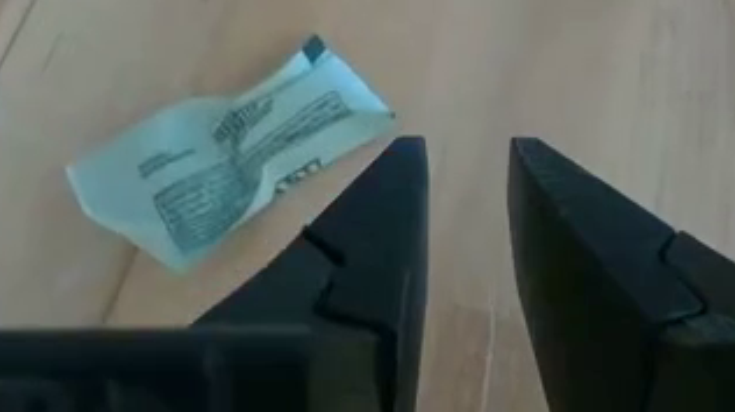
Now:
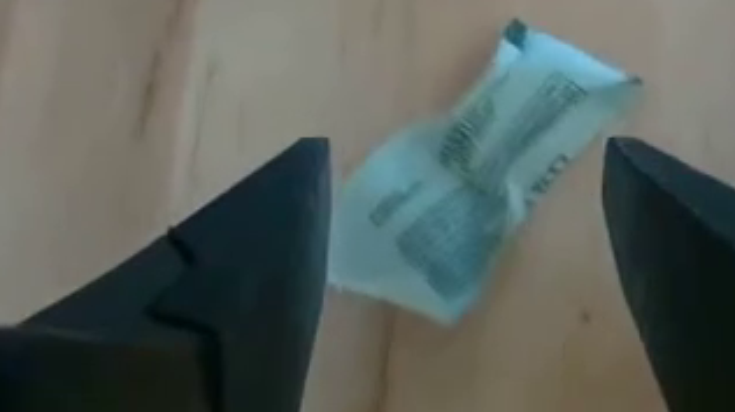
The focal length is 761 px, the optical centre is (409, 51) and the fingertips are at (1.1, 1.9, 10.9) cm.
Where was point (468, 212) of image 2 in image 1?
[225, 186]
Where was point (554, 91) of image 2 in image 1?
[326, 106]
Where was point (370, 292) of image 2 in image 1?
[120, 230]
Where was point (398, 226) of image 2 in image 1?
[161, 181]
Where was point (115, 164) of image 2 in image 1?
out of view
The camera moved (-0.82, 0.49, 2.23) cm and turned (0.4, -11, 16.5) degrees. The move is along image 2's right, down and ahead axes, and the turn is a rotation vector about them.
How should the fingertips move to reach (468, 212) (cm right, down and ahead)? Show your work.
In image 1: (225, 186)
Lens distortion: small
With the camera's turn undone = (225, 186) rotated by (-0.4, 11, -16.5) degrees = (418, 213)
Disparity in x = 418 − 468 = -50 px
Pixels from centre = 418 − 409 = 9 px
Depth = (focal length × move right − pixels from centre × move ahead) / disparity = (761 × (-0.82) − 9 × 2.23) / (-50) = (-624.02 − 20.07) / (-50) = -644.09 / (-50) = 12.9 cm
Right of the camera = (x − centre x) × depth / focal length = (468 − 409) × 12.9 / 761 = 1.0 cm
Down from the camera = (y − centre y) × depth / focal length = (212 − 51) × 12.9 / 761 = 2.7 cm
From the fingertips = (right, down, depth) − fingertips = (1.0, 2.7, 12.9) − (1.1, 1.9, 10.9) = (-0.1, 0.8, 2.0) cm
Between the fingers? no
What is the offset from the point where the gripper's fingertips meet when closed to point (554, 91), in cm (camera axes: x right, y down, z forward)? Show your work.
In image 1: (326, 106)
Lens distortion: small
With the camera's turn undone = (326, 106) rotated by (-0.4, 11, -16.5) degrees = (490, 112)
Disparity in x = 490 − 554 = -64 px
Pixels from centre = 490 − 409 = 81 px
Depth = (focal length × move right − pixels from centre × move ahead) / disparity = (761 × (-0.82) − 81 × 2.23) / (-64) = (-624.02 − 180.63) / (-64) = -804.65 / (-64) = 12.6 cm
Right of the camera = (x − centre x) × depth / focal length = (554 − 409) × 12.6 / 761 = 2.4 cm
Down from the camera = (y − centre y) × depth / focal length = (91 − 51) × 12.6 / 761 = 0.7 cm
From the fingertips = (right, down, depth) − fingertips = (2.4, 0.7, 12.6) − (1.1, 1.9, 10.9) = (1.3, -1.2, 1.7) cm
Between the fingers? no
